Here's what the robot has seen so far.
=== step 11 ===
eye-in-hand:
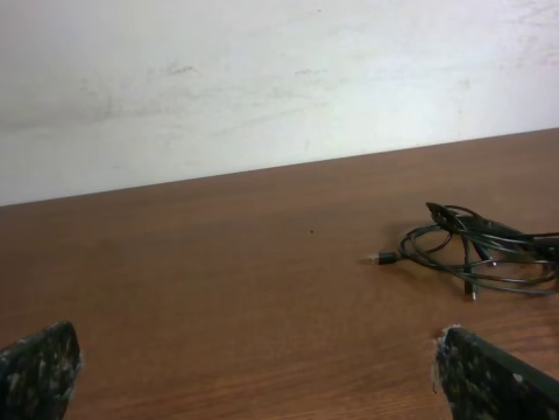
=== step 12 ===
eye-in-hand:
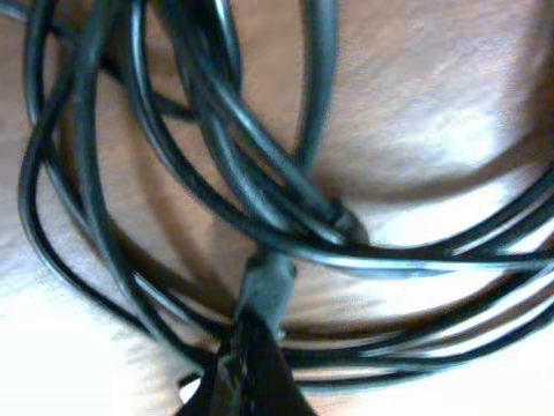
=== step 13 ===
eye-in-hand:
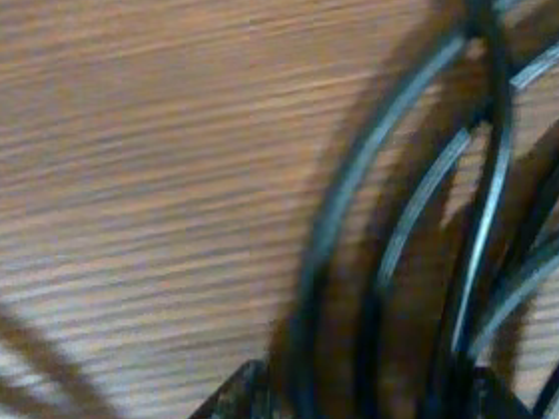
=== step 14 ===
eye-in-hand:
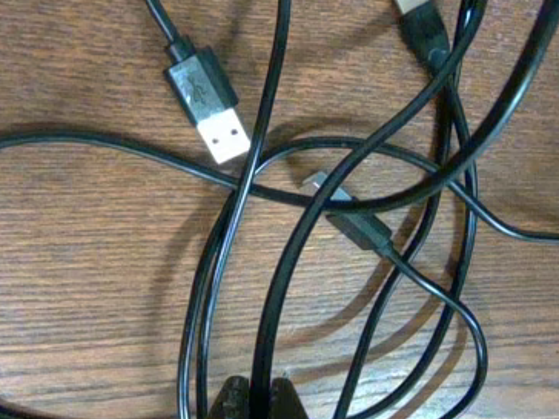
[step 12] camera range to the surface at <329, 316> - 0.104 meters
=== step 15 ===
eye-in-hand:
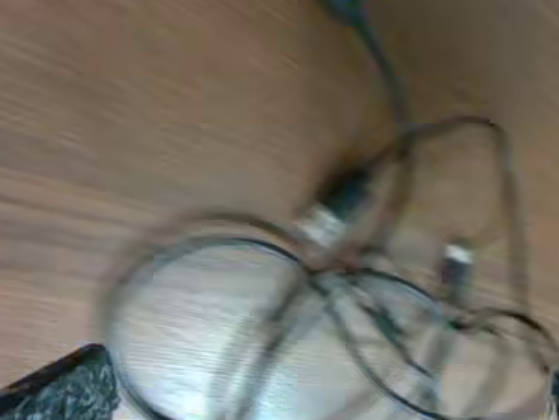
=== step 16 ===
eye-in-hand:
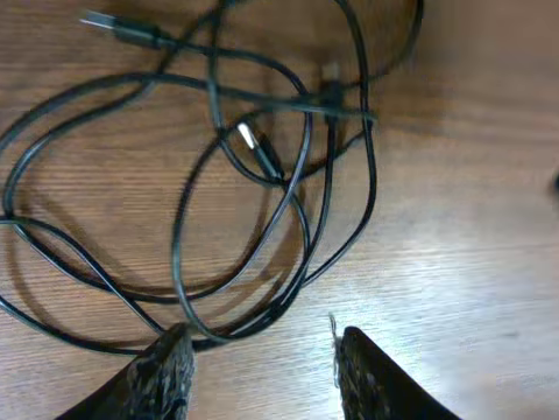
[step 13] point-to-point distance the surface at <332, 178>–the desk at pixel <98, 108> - 0.035 meters
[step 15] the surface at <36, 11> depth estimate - 0.142 meters
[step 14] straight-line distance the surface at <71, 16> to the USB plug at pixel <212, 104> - 0.044 meters
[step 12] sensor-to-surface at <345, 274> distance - 0.099 meters
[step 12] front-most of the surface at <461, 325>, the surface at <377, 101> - the surface at <377, 101>
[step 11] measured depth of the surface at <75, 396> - 0.279 meters
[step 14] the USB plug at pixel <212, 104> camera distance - 0.139 meters
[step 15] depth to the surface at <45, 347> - 0.178 meters
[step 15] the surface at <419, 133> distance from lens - 0.205 meters
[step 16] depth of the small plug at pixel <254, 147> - 0.184 meters
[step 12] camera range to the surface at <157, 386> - 0.110 meters
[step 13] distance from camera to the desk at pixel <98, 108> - 0.098 meters
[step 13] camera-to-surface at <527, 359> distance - 0.096 meters
